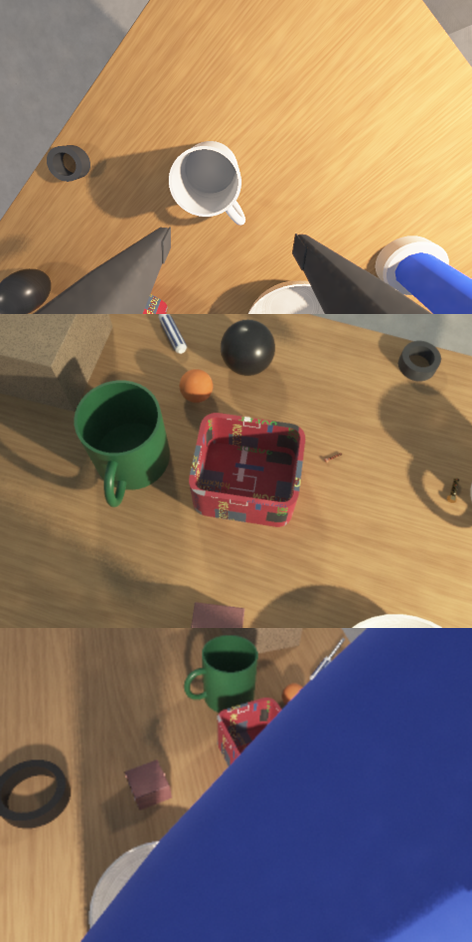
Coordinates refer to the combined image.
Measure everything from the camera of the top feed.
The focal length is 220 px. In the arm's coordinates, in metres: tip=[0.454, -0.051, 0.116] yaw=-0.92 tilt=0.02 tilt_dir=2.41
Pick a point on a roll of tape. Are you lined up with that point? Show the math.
Roll of tape: pixel (60, 166)
Going straight down, the gripper lands at: (228, 177)
Gap right in the image ≈ -0.237 m
Gap up in the image ≈ 0.003 m
Image right, in the arm's axes = (cos(yaw), sin(yaw)) = (cos(-0.92), sin(-0.92)) = (0.606, -0.796)
Image up, in the arm's axes = (-sin(yaw), cos(yaw)) = (0.796, 0.606)
Move = gap right × image right + gap up × image up = -0.237 × (0.606, -0.796) + 0.003 × (0.796, 0.606) = (-0.141, 0.190) m
New position = tip + move = (0.454, -0.051) + (-0.141, 0.190) = (0.313, 0.139) m
Distance to move = √((-0.141)² + 0.190²) = 0.237 m
Lined up (within 0.02 m)? 0.237 ≥ 0.02, so no
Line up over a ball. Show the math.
Ball: pixel (22, 292)
Going straight down, the gripper lands at: (228, 177)
Gap right in the image ≈ -0.285 m
Gap up in the image ≈ -0.173 m
Image right, in the arm's axes = (cos(yaw), sin(yaw)) = (cos(-0.92), sin(-0.92)) = (0.606, -0.796)
Image up, in the arm's axes = (-sin(yaw), cos(yaw)) = (0.796, 0.606)
Move = gap right × image right + gap up × image up = -0.285 × (0.606, -0.796) + (-0.173) × (0.796, 0.606) = (-0.310, 0.122) m
New position = tip + move = (0.454, -0.051) + (-0.310, 0.122) = (0.144, 0.071) m
Distance to move = √((-0.310)² + 0.122²) = 0.333 m
Lined up already (within 0.02 m)? 0.333 ≥ 0.02, so no
